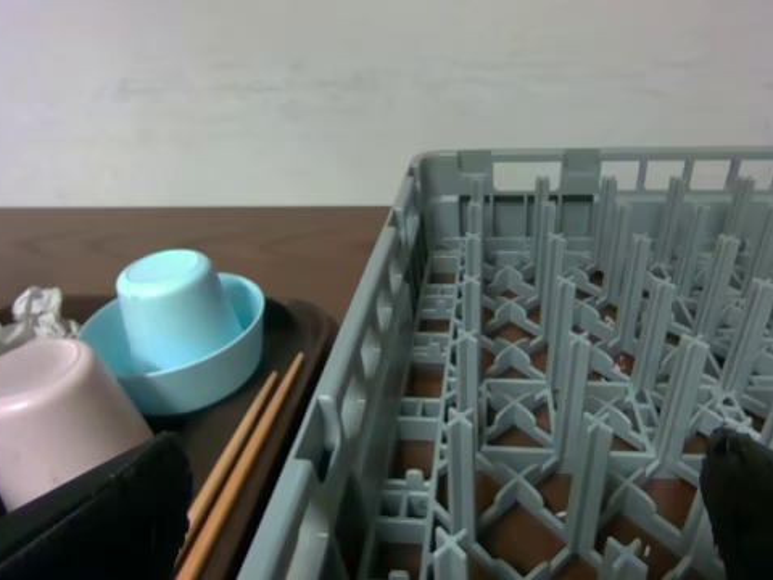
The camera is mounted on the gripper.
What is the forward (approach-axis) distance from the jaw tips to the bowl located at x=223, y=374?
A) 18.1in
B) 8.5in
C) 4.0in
B)
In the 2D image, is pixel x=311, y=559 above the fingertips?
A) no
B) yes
A)
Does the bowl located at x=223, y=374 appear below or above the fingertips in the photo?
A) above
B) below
A)
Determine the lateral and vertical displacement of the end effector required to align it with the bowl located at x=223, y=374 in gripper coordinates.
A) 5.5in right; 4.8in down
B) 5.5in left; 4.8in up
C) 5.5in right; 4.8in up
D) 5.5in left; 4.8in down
D)
